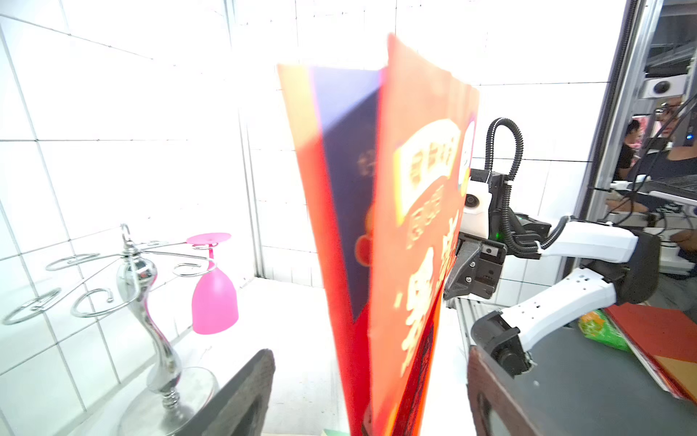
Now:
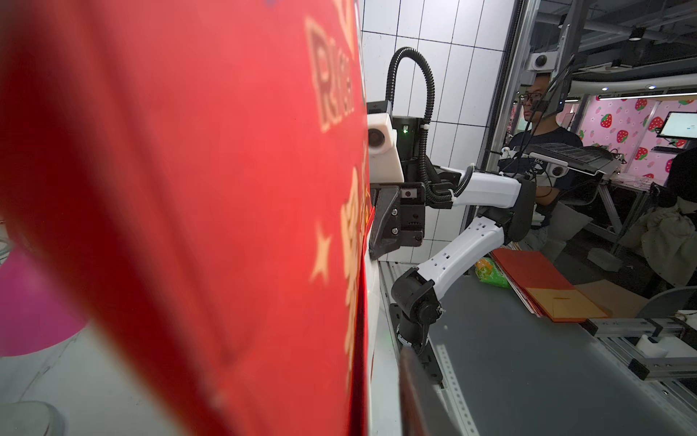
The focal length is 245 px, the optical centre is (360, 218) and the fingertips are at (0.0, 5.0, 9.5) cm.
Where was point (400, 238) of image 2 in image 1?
[472, 287]
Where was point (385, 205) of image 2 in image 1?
[466, 257]
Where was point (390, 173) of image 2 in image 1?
[477, 229]
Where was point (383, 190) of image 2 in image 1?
[467, 242]
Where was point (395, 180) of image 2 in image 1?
[480, 235]
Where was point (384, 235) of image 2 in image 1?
[459, 281]
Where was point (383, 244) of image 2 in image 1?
[456, 288]
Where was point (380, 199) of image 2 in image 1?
[462, 250]
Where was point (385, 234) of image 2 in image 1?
[459, 280]
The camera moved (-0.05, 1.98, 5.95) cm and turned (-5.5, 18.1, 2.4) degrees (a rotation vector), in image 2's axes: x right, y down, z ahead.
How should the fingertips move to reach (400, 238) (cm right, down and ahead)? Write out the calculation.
Same point in image 1: (472, 287)
Lens distortion: small, but non-square pixels can throw off triangulation
Estimated depth ≈ 28.8 cm
Right of the camera ≈ 4.7 cm
Down from the camera ≈ 2.2 cm
Offset = (right, down, depth) - fingertips = (4.7, 2.2, 28.8) - (0.0, 5.0, 9.5) = (4.7, -2.8, 19.3) cm
If I closed now, would that point be between the fingertips? no
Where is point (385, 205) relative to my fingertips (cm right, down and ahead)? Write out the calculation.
Same point in image 1: (466, 257)
Lens distortion: small, but non-square pixels can throw off triangulation
Estimated depth ≈ 24.9 cm
Right of the camera = (x - centre x) × depth / focal length = (385 - 360) × 24.9 / 245 = 2.5 cm
Down from the camera = (y - centre y) × depth / focal length = (205 - 218) × 24.9 / 245 = -1.3 cm
Offset = (right, down, depth) - fingertips = (2.5, -1.3, 24.9) - (0.0, 5.0, 9.5) = (2.5, -6.3, 15.4) cm
If I closed now, would that point be between the fingertips? no
